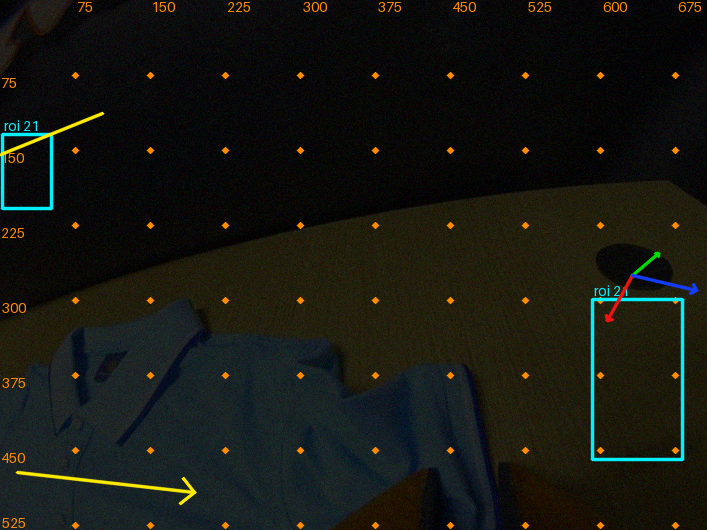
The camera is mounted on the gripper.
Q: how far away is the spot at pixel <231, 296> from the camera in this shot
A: 28.0cm
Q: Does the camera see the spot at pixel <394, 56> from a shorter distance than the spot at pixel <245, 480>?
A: no
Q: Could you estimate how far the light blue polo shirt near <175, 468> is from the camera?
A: 16.5cm
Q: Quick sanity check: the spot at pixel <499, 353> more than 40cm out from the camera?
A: no
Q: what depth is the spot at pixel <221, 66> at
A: 25.6cm
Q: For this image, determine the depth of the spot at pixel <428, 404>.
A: 15.4cm
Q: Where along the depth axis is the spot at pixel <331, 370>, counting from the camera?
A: 19.3cm
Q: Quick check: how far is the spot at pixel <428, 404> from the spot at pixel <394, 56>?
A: 27.4cm
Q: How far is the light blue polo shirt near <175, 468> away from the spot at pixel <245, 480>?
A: 4.9cm
